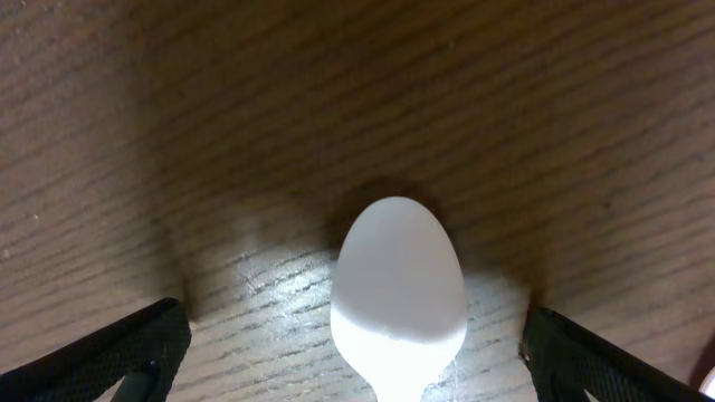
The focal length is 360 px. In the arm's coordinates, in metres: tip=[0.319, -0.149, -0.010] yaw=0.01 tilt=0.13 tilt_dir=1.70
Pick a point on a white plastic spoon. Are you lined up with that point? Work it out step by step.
White plastic spoon: pixel (397, 279)
Spot straight below the gripper: (353, 332)
Gap right in the picture ≈ 0.011 m
Gap up in the picture ≈ 0.017 m
Picture right, in the arm's axes = (cos(yaw), sin(yaw)) = (cos(0.01), sin(0.01)) = (1.000, 0.010)
Picture up, in the arm's axes = (-sin(yaw), cos(yaw)) = (-0.010, 1.000)
Move = gap right × picture right + gap up × picture up = 0.011 × (1.000, 0.010) + 0.017 × (-0.010, 1.000) = (0.011, 0.017) m
New position = tip + move = (0.319, -0.149) + (0.011, 0.017) = (0.330, -0.132) m
Length of the move = √(0.011² + 0.017²) = 0.02025 m
Lined up (within 0.02 m)? 0.02025 ≥ 0.02, so no
